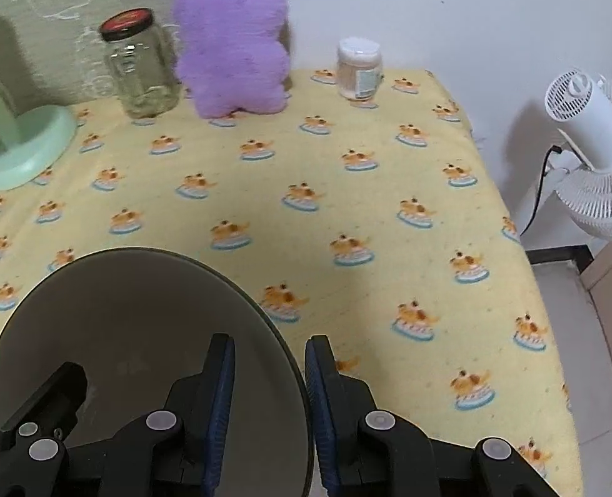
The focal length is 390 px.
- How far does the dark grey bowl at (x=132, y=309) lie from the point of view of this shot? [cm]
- Measured from the camera, the dark grey bowl at (x=132, y=309) is 13.1 cm away.
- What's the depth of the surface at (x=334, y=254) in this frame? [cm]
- In this image, the depth of the surface at (x=334, y=254) is roughly 35.0 cm.
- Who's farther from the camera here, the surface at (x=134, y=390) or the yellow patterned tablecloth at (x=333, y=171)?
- Ranking the surface at (x=134, y=390) and the yellow patterned tablecloth at (x=333, y=171) by depth, the farther comes out as the yellow patterned tablecloth at (x=333, y=171).
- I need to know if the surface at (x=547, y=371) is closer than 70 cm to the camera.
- Yes.
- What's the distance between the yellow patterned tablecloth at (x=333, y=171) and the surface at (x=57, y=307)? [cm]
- In the real scene, the yellow patterned tablecloth at (x=333, y=171) and the surface at (x=57, y=307) are separated by 32.5 cm, point to point.
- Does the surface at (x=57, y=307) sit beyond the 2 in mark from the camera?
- Yes.
